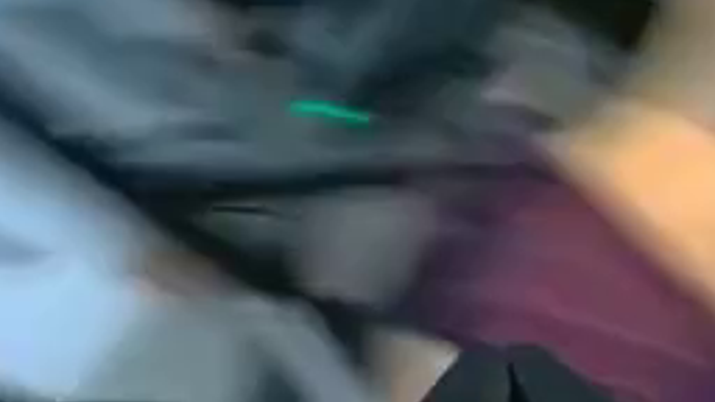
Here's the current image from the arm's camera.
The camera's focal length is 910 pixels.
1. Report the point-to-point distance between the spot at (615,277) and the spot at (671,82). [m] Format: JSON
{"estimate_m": 0.325}
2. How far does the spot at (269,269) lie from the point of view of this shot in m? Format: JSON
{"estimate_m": 0.798}
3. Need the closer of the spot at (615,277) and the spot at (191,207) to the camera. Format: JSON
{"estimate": "spot at (615,277)"}
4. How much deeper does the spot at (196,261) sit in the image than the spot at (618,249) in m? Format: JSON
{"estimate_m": 0.458}
